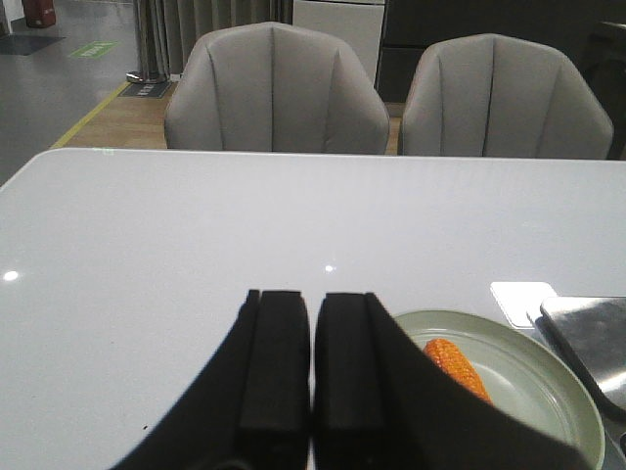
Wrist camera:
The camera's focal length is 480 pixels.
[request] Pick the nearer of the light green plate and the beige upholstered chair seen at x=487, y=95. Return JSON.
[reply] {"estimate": "light green plate"}
